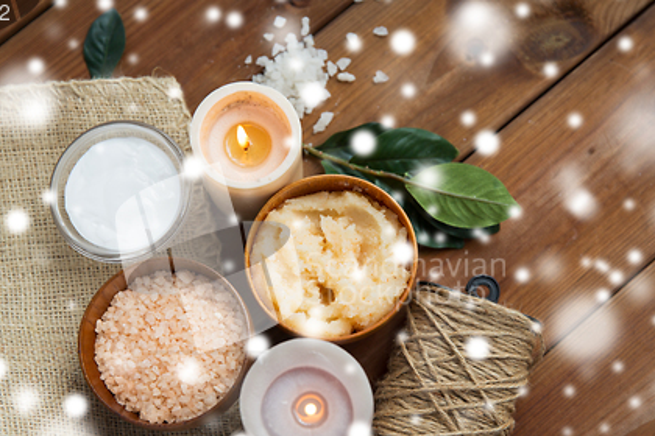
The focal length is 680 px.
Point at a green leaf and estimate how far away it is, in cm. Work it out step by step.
Position in the image: (462, 195)
Opposite edges: (406, 186), (518, 206)
Size in pixels = sqrt((518 - 406)^2 + (206 - 186)^2) = 114 px
Physical size: about 6.8 cm
Distance = focal length * physical size / size in pixels = 680 * 6.8 / 114 = 40.6 cm
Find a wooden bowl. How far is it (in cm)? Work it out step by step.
Position in the image: (328, 187)
Opposite edges: (245, 254), (412, 229)
Size in pixels = sqrt((412 - 245)^2 + (254 - 229)^2) = 169 px
Physical size: about 9.5 cm
Distance = focal length * physical size / size in pixels = 680 * 9.5 / 169 = 38.2 cm
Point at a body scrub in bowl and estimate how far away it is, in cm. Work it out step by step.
Position in the image: (166, 344)
Opposite edges: (88, 379), (244, 309)
Size in pixels = sqrt((244 - 88)^2 + (379 - 309)^2) = 171 px
Physical size: about 9.4 cm
Distance = focal length * physical size / size in pixels = 680 * 9.4 / 171 = 37.4 cm
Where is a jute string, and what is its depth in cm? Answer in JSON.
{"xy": [454, 386], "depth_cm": 37.5}
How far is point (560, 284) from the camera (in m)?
0.437
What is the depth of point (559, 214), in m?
0.439
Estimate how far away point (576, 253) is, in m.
0.438
